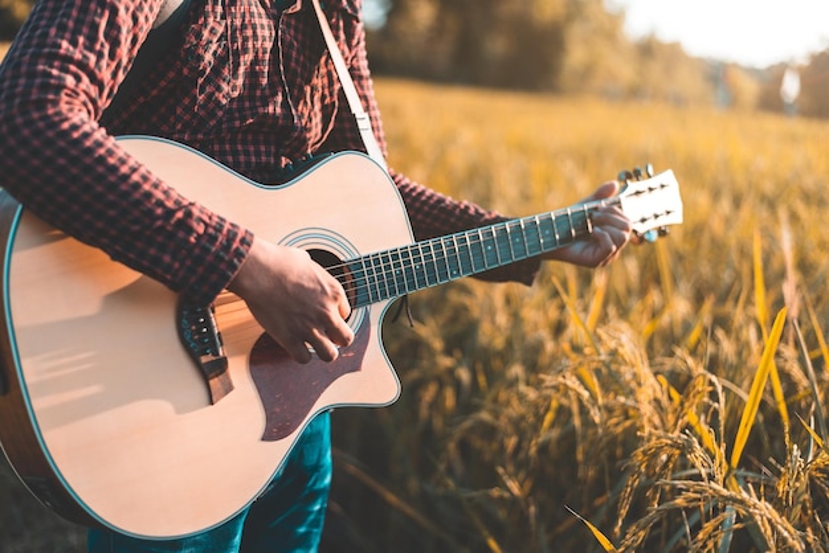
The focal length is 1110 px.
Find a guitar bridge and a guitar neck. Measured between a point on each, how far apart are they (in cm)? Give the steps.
Guitar bridge: at (204, 347), depth ≈ 143.9 cm
Guitar neck: at (462, 253), depth ≈ 171.7 cm
Offset in the image plane ≈ 36.9 cm
Depth offset = 171.7 − 143.9 = 27.8 cm
Total distance = √(offset in the image plane² + depth offset²) = √(36.9² + 27.8²) = 46.2 cm
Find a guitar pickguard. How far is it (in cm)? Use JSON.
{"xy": [297, 381], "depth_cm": 154.3}
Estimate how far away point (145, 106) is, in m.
1.45
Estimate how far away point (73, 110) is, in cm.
127.1
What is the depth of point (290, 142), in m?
1.57
